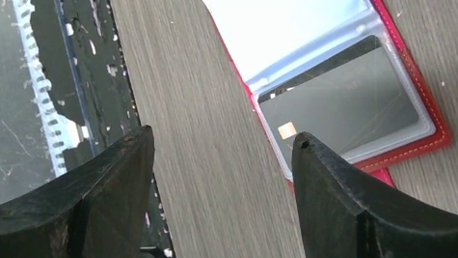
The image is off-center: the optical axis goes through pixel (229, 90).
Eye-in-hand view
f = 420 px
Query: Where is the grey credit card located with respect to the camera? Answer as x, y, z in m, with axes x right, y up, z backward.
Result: [0.067, -0.007, -0.244]
